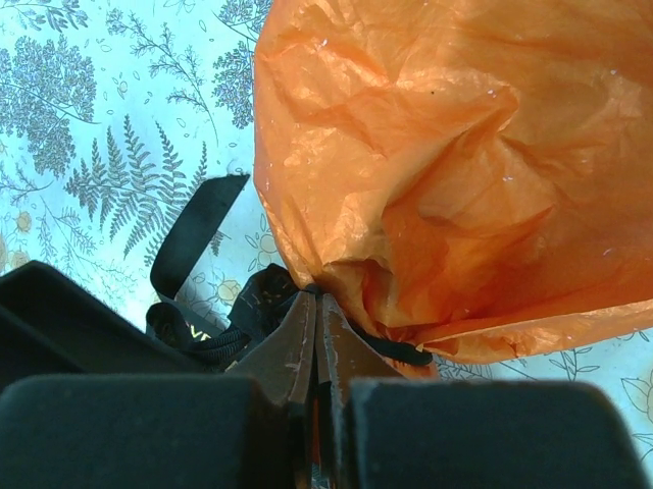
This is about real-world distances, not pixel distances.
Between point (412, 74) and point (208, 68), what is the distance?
17.0cm

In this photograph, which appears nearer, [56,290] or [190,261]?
[56,290]

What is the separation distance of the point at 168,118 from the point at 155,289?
11.6 cm

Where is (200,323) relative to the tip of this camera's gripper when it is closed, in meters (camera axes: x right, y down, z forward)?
(-0.080, 0.032, 0.140)

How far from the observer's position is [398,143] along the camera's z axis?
0.138 m

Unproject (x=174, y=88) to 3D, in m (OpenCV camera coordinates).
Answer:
(-0.097, -0.100, 0.280)

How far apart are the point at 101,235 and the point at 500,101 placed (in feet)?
0.964

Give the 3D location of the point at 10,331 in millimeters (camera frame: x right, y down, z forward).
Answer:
(-100, 28, 136)

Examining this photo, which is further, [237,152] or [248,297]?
[237,152]

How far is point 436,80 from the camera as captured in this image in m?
0.138

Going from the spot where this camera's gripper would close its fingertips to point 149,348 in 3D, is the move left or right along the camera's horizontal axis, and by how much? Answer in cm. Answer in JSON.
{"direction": "left", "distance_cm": 6.0}

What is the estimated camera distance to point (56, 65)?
32.8 cm

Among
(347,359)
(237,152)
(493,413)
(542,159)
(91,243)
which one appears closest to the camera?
(493,413)

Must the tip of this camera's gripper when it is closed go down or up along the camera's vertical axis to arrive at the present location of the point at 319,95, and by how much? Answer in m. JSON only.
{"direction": "up", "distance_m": 0.070}

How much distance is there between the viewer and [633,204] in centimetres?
14.1

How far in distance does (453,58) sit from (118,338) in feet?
0.477

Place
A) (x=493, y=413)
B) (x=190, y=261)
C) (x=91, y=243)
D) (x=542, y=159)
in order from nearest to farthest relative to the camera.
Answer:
(x=493, y=413)
(x=542, y=159)
(x=190, y=261)
(x=91, y=243)

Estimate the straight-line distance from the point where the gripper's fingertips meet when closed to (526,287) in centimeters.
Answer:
7.1

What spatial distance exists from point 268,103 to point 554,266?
4.35 inches

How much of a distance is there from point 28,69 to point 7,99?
3.7cm

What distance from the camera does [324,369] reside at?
0.083 metres

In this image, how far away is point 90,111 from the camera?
0.317m

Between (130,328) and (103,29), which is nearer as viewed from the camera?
(130,328)

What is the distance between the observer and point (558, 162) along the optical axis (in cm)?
13.9

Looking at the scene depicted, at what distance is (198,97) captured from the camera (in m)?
0.273

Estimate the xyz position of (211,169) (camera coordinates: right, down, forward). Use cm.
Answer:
(-7.2, -4.7, 27.4)

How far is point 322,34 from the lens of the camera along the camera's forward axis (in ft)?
0.479
